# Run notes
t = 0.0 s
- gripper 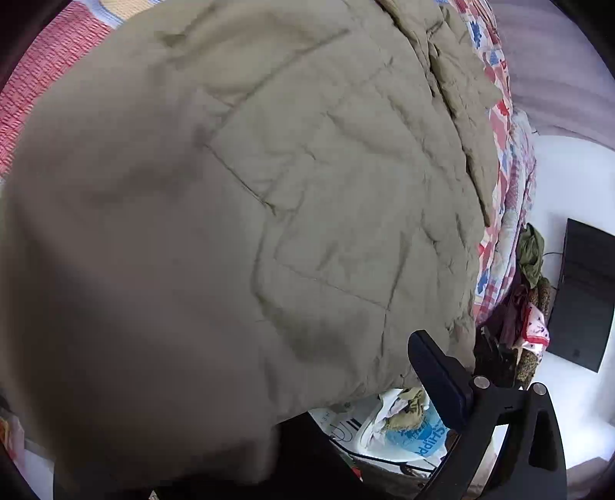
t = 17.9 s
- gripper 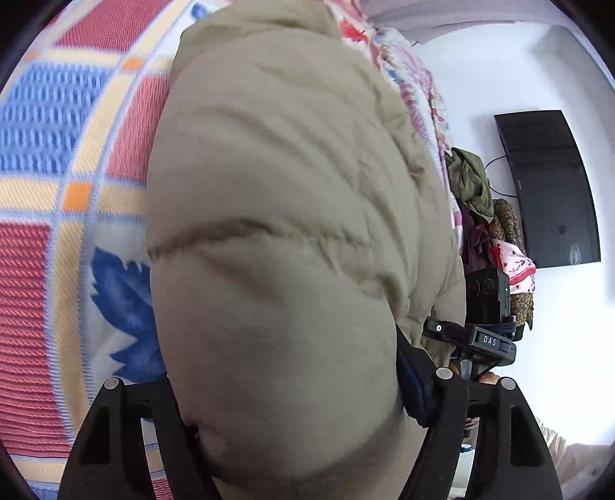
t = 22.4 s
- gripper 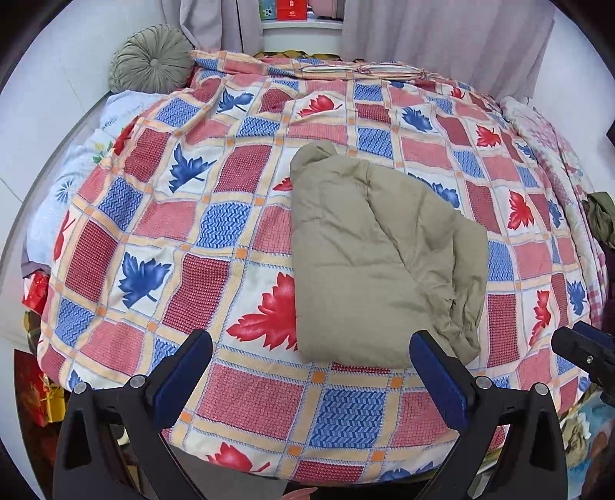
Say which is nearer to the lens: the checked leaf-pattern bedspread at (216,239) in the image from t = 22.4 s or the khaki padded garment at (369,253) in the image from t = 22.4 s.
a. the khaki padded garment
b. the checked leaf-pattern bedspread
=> a. the khaki padded garment
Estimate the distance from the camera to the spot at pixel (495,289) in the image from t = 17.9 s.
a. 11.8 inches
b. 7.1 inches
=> b. 7.1 inches
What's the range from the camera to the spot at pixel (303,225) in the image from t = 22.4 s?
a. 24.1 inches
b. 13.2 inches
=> b. 13.2 inches
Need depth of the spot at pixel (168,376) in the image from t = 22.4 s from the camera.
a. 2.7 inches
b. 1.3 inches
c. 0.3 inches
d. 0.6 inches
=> a. 2.7 inches
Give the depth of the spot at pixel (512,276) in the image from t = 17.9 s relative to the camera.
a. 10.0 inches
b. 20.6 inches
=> b. 20.6 inches
